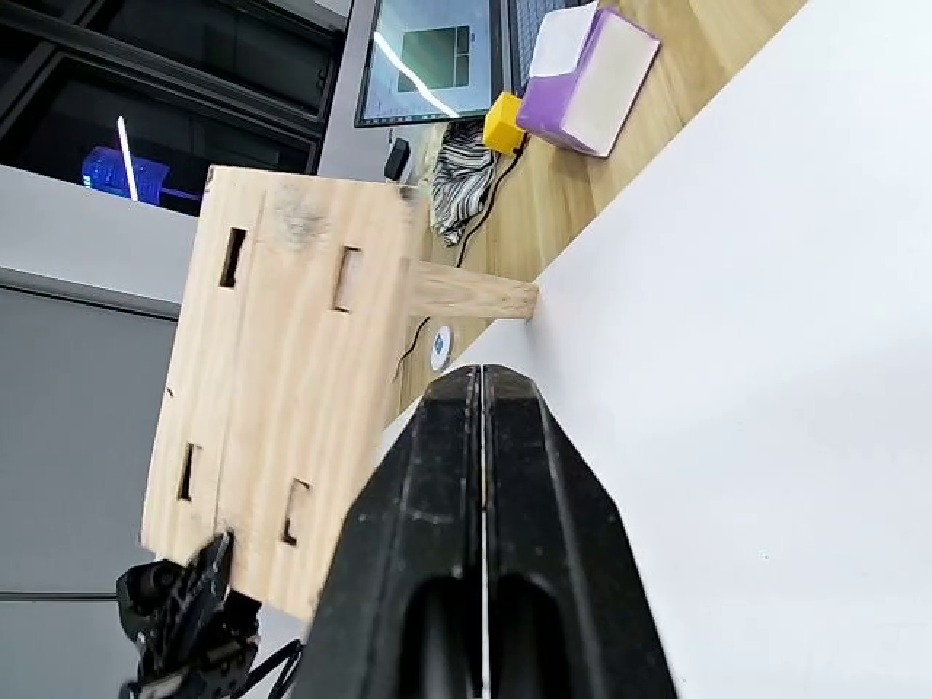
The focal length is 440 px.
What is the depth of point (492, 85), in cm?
63.2
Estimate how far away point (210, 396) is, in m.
0.289
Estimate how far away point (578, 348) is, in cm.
35.8
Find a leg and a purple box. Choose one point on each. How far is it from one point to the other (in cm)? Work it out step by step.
Leg: pixel (469, 291), depth ≈ 38.3 cm
Purple box: pixel (590, 74), depth ≈ 36.2 cm
Gap across the image ≈ 20.0 cm
Depth gap = 38.3 - 36.2 = 2.1 cm
Distance = sqrt(gap across the image^2 + depth gap^2) = sqrt(20.0^2 + 2.1^2) = 20.1 cm
